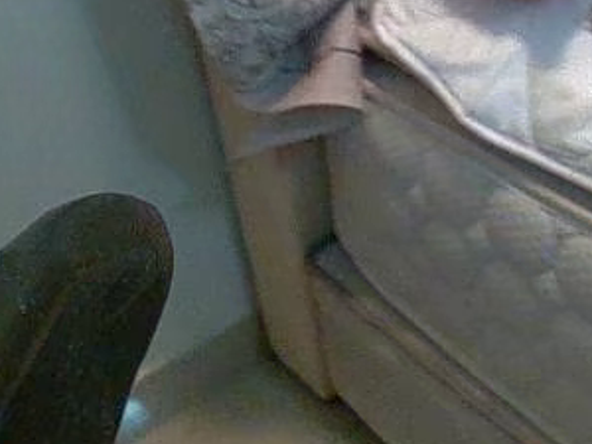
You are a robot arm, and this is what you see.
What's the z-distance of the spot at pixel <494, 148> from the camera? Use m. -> About 0.577 m.
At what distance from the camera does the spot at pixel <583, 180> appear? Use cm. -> About 52.3 cm.
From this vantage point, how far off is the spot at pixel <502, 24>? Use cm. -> About 58.4 cm.
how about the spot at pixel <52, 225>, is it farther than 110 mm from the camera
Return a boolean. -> False
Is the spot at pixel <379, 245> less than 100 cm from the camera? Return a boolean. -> True
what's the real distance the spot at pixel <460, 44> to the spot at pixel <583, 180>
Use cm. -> About 14.4 cm.
